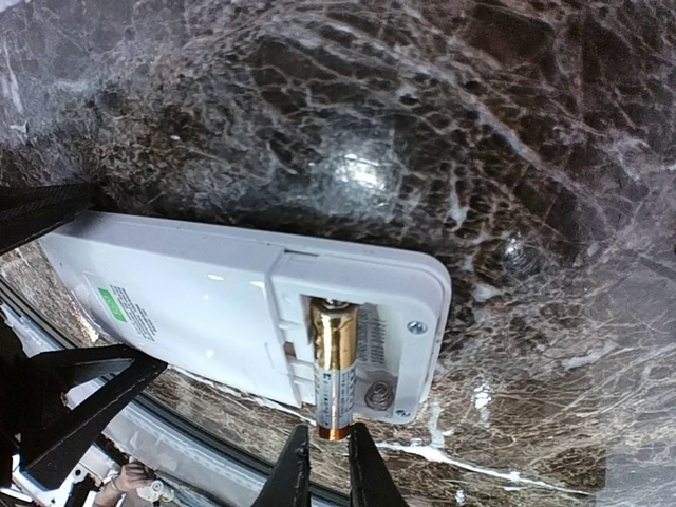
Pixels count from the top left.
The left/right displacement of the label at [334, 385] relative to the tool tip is 1 mm right.
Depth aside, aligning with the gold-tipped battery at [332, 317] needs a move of 0 mm right and 43 mm up.
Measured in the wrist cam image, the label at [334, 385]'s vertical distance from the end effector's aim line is 23 mm up.
